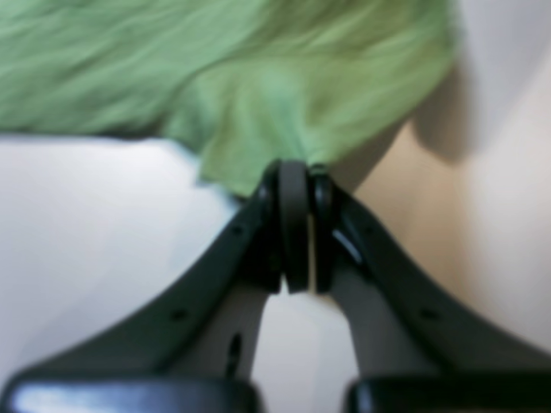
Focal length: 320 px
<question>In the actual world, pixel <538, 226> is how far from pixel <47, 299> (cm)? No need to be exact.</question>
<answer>The distance is about 31 centimeters.</answer>
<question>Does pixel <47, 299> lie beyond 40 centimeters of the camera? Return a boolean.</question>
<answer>false</answer>
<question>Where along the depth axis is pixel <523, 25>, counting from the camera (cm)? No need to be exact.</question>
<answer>Its depth is about 24 centimeters.</answer>
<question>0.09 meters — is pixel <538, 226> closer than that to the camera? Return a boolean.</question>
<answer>false</answer>
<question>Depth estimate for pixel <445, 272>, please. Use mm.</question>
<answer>Maybe 193 millimeters.</answer>
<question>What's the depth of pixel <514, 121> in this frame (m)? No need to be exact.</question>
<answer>0.22 meters, roughly.</answer>
